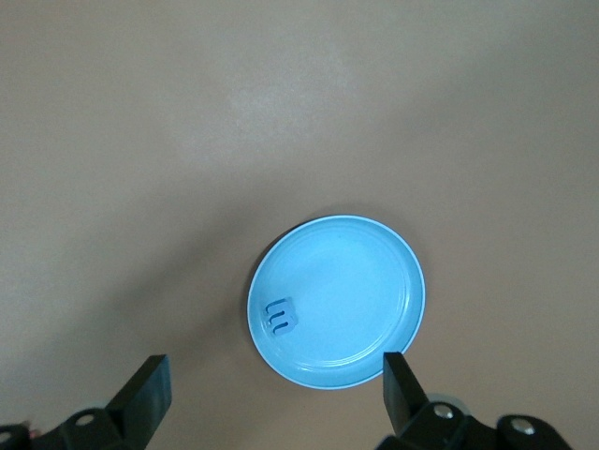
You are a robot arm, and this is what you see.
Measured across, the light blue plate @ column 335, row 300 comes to 7.7in.
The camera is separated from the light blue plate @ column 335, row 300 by 16.2in.
